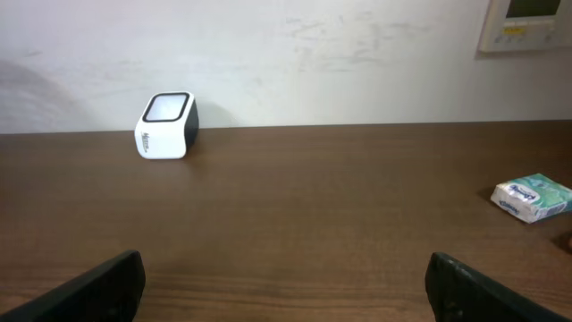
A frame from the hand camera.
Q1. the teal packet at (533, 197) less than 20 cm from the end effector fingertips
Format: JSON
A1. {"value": false}

